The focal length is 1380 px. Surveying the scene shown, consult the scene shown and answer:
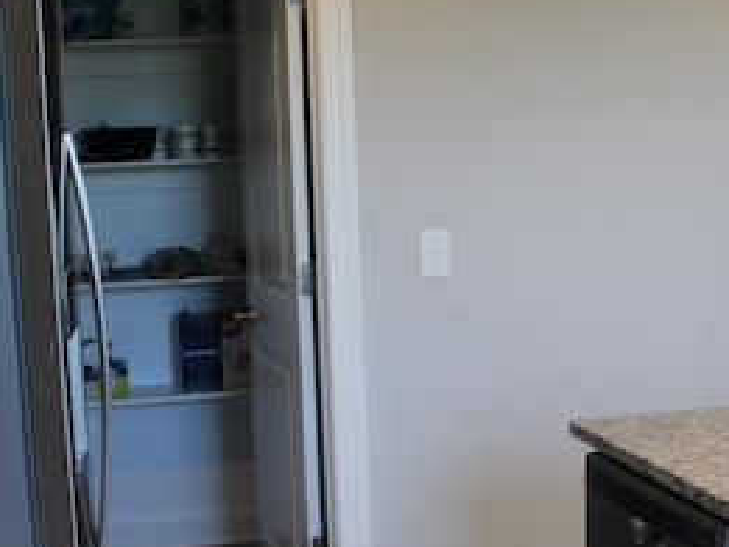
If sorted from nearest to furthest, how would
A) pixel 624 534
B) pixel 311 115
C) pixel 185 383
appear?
pixel 624 534 → pixel 311 115 → pixel 185 383

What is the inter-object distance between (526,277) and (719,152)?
0.64m

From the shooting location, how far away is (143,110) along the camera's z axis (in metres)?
5.16

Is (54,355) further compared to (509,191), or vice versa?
(509,191)

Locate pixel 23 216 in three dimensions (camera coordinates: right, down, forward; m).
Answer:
(-0.57, -0.09, 2.38)

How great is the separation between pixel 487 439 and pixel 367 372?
0.38 metres

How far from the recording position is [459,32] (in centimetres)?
357

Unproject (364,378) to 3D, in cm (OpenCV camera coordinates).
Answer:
(0, 27, 357)

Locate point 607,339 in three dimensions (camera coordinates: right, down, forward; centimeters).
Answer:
(66, 18, 370)

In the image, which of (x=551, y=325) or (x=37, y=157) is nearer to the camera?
(x=37, y=157)

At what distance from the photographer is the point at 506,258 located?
3.63m

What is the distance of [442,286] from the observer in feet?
11.8

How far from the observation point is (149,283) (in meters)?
4.94

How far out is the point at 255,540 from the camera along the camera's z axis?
204 inches

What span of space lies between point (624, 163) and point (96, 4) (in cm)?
208

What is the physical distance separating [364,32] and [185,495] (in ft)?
7.56

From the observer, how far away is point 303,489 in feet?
12.4

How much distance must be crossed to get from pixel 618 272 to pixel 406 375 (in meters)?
0.64

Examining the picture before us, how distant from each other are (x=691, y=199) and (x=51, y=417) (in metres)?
2.00

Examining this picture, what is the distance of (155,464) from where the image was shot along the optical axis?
5.16 meters

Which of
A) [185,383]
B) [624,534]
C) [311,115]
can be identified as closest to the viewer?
[624,534]

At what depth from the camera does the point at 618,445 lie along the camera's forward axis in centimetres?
238
